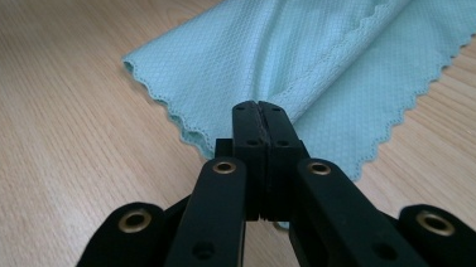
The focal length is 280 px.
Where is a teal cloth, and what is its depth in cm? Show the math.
Position in the image: (331, 42)
Opposite edges: (130, 71), (440, 71)
Size in pixels = 440 - 130 = 310 px
Real size: about 17.3 cm
Depth = focal length * real size / size in pixels = 280 * 17.3 / 310 = 15.6 cm
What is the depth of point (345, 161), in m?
0.12
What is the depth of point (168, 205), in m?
0.11
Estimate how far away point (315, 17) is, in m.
0.18
